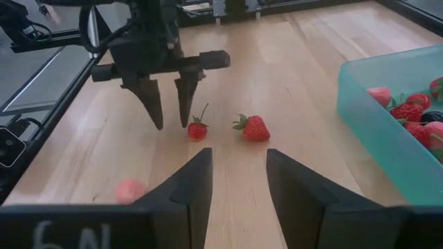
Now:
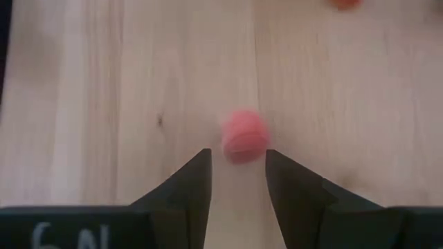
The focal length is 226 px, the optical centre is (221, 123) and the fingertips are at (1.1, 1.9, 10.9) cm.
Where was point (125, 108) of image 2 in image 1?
[77, 194]
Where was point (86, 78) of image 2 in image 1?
[63, 180]
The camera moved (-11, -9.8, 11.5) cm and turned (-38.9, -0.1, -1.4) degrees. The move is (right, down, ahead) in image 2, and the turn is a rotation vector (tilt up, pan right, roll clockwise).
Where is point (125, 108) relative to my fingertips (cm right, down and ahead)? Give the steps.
Same point in image 1: (77, 194)
Lens distortion: small
With the camera's turn undone = (77, 194) rotated by (38.9, 0.1, 1.4) degrees = (73, 30)
Disparity in y = 30 - 108 = -78 px
Pixels from centre = 30 - 123 = -93 px
Depth = (focal length * move down - pixels from centre * move ahead) / disparity = (226 * (-9.8) - (-93) * 11.5) / (-78) = (-2214.8 - (-1069.5)) / (-78) = -1145.3 / (-78) = 14.7 cm
Right of the camera = (x - centre x) * depth / focal length = (125 - 221) * 14.7 / 226 = -6.2 cm
Down from the camera = (y - centre y) * depth / focal length = (108 - 123) * 14.7 / 226 = -1.0 cm
From the fingertips = (right, down, depth) - fingertips = (-6.2, -1.0, 14.7) - (1.1, 1.9, 10.9) = (-7.3, -2.9, 3.8) cm
Is that point where the fingertips would close? no
